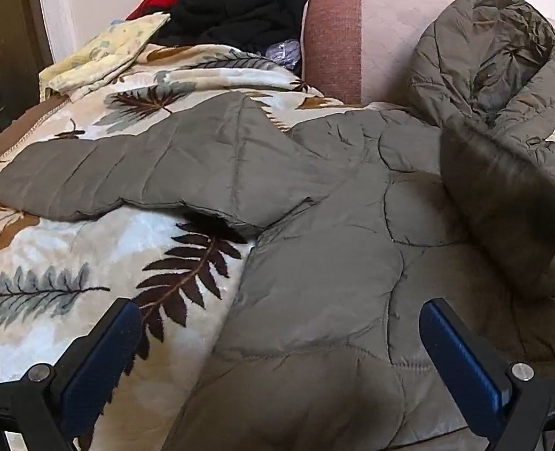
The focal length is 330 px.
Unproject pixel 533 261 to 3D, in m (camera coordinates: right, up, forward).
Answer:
(0.159, -0.025, 0.159)

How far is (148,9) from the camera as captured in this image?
0.62 metres

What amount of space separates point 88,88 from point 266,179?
49.7 cm

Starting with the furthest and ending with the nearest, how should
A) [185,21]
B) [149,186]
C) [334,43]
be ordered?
1. [185,21]
2. [334,43]
3. [149,186]

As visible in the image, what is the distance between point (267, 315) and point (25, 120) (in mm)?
614

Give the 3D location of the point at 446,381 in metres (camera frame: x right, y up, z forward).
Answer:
(0.052, -0.050, 0.085)

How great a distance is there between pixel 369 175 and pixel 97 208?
0.806 feet

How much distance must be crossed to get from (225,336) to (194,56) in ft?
1.71

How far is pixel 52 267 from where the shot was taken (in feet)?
0.80

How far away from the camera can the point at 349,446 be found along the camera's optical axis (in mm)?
132

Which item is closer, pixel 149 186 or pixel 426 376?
pixel 426 376

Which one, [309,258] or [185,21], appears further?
[185,21]

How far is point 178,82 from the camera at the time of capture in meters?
0.47

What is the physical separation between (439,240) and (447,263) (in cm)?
2.3

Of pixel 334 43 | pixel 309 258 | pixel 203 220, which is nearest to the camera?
pixel 309 258

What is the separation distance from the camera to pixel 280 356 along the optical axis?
6.58 inches

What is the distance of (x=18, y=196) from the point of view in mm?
294

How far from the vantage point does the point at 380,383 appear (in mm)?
155

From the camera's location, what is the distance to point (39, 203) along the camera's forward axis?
28.8cm

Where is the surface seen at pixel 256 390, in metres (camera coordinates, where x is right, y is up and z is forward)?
(-0.011, -0.085, 0.154)

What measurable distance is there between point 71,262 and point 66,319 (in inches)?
2.34

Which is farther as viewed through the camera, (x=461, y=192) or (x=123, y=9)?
(x=123, y=9)

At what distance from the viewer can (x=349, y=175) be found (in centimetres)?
28.7
